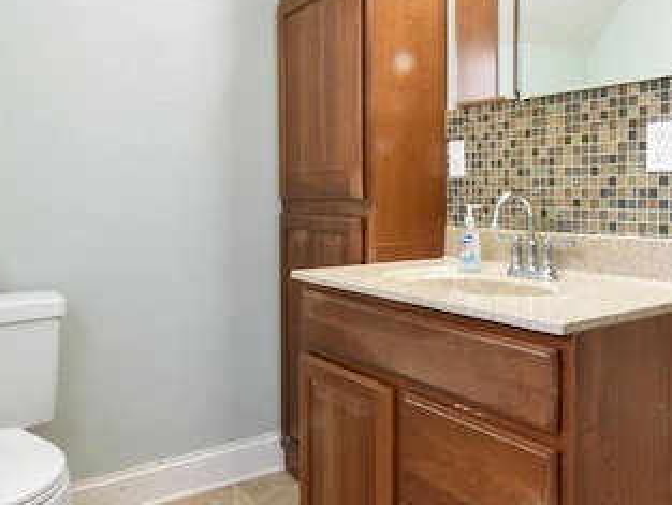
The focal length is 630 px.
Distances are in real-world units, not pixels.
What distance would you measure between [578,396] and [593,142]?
31.2 inches

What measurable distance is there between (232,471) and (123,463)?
396 millimetres

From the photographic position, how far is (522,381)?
1.10m

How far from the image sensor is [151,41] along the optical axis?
7.42ft

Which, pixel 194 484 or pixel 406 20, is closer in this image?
pixel 406 20

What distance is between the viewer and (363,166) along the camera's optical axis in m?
2.01

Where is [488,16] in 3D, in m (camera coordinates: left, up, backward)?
(-0.49, 0.76, -1.91)

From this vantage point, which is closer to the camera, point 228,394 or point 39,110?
point 39,110

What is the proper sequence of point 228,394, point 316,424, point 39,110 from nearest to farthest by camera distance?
point 316,424 < point 39,110 < point 228,394

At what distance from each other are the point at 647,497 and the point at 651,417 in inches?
5.8

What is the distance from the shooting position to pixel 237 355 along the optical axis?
2.53 m

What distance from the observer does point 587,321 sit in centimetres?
102

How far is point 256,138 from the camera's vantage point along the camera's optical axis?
2.48 metres

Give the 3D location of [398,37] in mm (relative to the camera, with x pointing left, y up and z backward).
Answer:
(-209, 702, -1992)

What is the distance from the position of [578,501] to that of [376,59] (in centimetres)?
141

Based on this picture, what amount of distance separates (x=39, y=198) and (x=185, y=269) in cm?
52

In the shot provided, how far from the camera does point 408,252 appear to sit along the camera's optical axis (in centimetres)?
209

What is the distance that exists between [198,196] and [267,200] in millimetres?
266

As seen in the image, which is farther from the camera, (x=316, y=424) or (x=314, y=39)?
(x=314, y=39)

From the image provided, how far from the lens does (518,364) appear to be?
1.11 m

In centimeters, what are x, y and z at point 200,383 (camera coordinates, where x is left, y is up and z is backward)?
(48, -48, -247)

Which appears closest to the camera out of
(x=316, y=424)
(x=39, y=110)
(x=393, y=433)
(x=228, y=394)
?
(x=393, y=433)

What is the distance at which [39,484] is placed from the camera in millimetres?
1565
